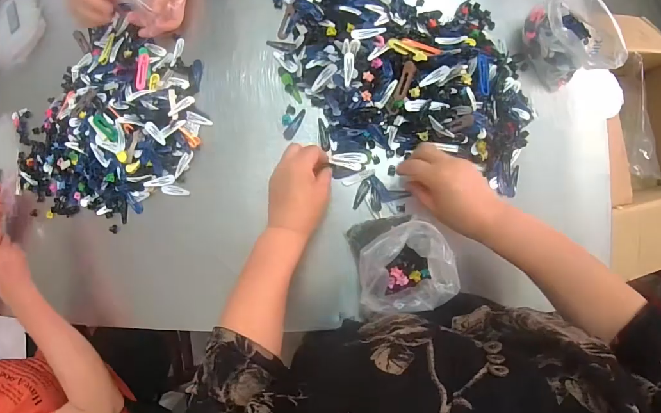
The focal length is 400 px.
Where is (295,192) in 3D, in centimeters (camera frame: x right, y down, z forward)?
(-4.0, -1.6, 45.7)

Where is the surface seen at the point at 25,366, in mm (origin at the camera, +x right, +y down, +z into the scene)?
(-620, 311, 570)

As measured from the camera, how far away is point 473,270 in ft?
2.014

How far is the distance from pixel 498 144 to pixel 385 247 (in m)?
0.246

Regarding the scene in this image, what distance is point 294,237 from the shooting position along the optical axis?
45.2 cm

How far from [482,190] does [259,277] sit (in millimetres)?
260

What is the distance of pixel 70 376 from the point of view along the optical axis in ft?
1.500

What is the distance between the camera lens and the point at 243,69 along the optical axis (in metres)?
0.544

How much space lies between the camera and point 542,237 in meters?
0.356

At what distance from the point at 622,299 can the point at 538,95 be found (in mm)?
348

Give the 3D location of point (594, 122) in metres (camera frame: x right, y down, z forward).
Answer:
(0.429, -0.144, 0.530)

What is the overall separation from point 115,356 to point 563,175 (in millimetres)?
1172

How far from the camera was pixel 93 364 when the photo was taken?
1.566ft

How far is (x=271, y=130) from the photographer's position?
54.2 cm

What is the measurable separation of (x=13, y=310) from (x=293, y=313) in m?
0.457

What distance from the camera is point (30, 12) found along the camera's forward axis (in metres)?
0.551

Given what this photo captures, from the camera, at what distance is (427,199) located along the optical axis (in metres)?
0.442
